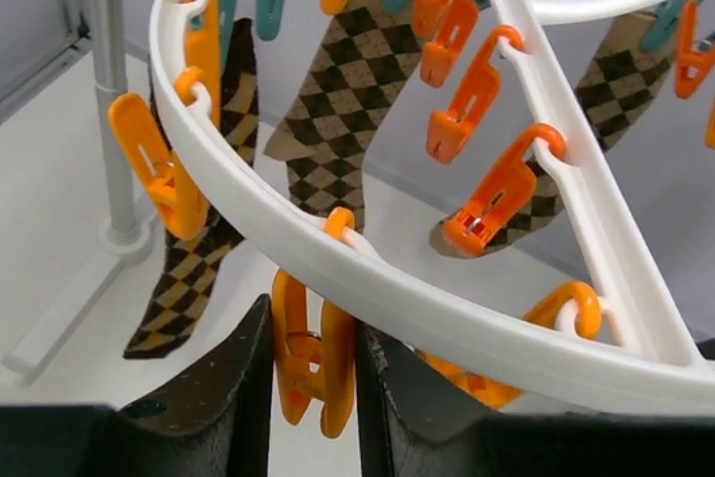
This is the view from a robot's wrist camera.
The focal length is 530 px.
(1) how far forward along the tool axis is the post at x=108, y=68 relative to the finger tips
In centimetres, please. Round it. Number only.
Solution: 25
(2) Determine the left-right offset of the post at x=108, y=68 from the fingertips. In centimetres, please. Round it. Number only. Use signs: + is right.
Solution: -15
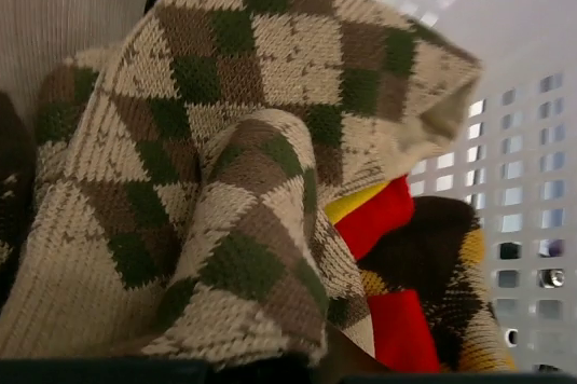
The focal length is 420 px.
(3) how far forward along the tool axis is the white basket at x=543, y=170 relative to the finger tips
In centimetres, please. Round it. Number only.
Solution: 3
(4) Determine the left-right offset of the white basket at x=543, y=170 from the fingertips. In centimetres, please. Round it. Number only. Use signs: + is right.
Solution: 9
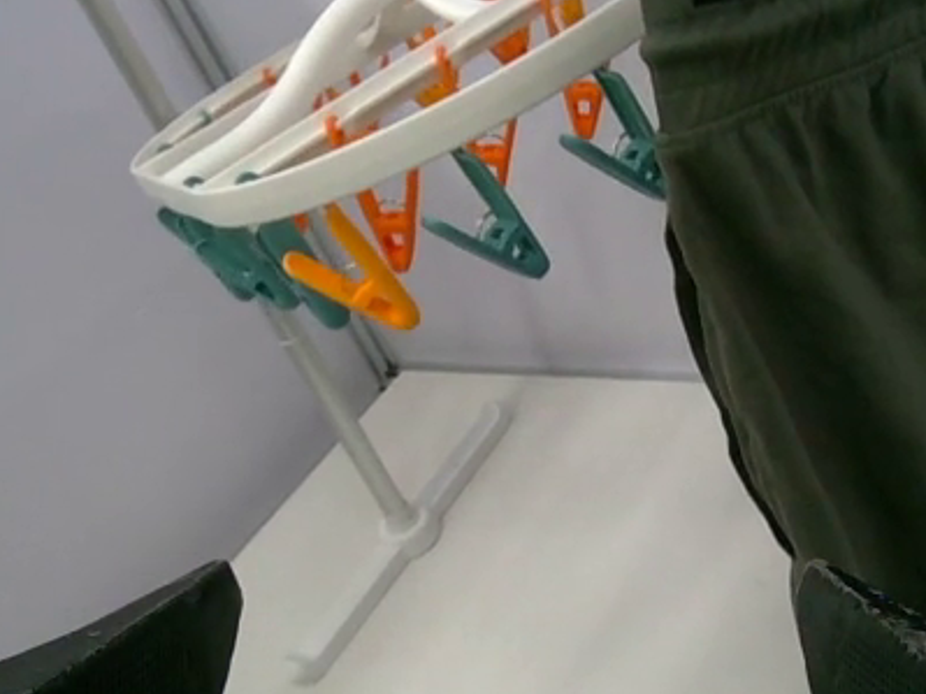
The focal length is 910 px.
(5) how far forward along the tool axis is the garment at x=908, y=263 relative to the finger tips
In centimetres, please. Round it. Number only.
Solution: 18
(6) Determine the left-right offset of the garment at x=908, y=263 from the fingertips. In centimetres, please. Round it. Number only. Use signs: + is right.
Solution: 14
